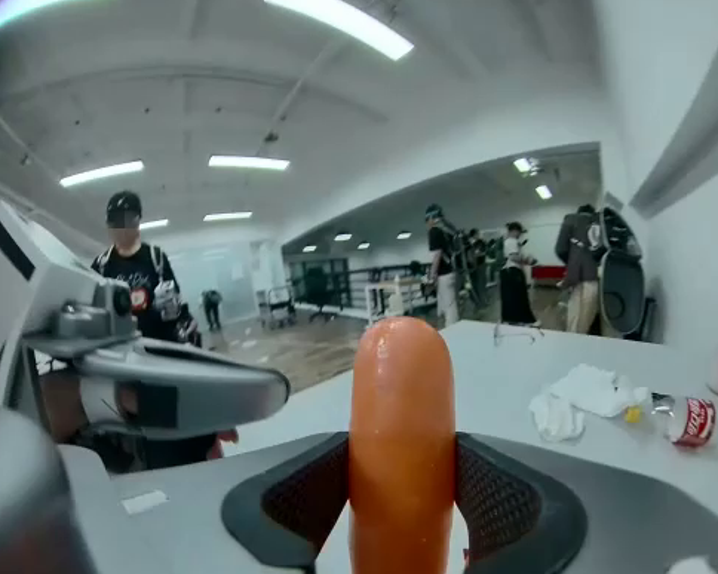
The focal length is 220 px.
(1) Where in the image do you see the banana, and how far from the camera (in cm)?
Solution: Can't see any banana.
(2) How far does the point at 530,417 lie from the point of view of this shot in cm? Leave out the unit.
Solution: 23.2
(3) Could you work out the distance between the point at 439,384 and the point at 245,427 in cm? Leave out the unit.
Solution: 39.1
